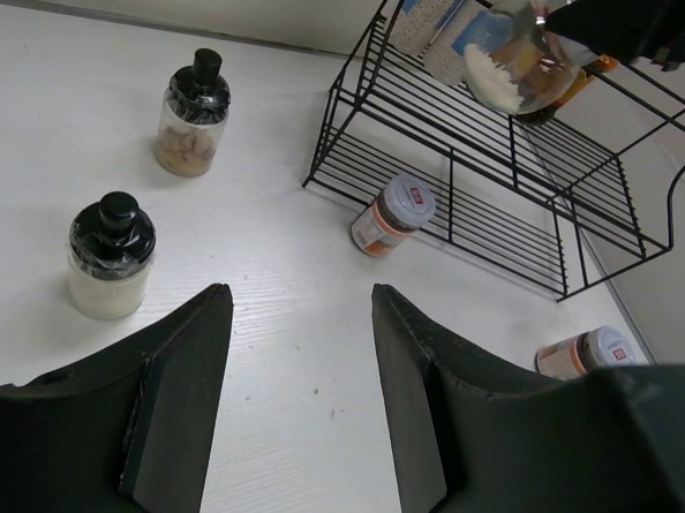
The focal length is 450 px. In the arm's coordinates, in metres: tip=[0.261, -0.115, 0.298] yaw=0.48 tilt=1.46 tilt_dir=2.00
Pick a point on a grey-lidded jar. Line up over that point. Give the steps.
Grey-lidded jar: pixel (393, 217)
Going straight down, the gripper lands at: (172, 432)
Error right in the picture ~ 0.190 m
Error up in the picture ~ 0.219 m
Picture right, in the arm's axes = (cos(yaw), sin(yaw)) = (cos(0.48), sin(0.48)) = (0.887, 0.462)
Picture up, in the arm's axes = (-sin(yaw), cos(yaw)) = (-0.462, 0.887)
Move = error right * picture right + error up * picture up = 0.190 * (0.887, 0.462) + 0.219 * (-0.462, 0.887) = (0.067, 0.282) m
New position = tip + move = (0.261, -0.115) + (0.067, 0.282) = (0.328, 0.167) m
Distance to move = sqrt(0.067**2 + 0.282**2) = 0.290 m
Lined up before moving (within 0.02 m)? 0.290 >= 0.02, so no
